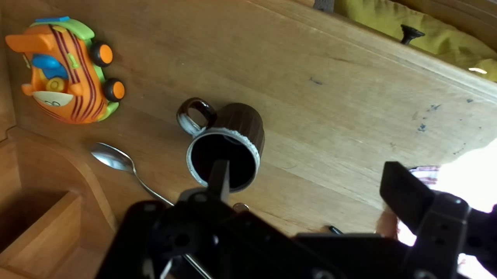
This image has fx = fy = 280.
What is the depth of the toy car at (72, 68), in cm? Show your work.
Actual size ≈ 10.4 cm
Edges: (21, 86), (112, 55)
Apparent size = √((112 - 21)² + (86 - 55)²) = 96 px
Depth = focal length × actual size / apparent size = 280 × 10.4 / 96 = 30.3 cm
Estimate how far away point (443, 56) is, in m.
0.528
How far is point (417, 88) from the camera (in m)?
0.299
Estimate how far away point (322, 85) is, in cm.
31.5
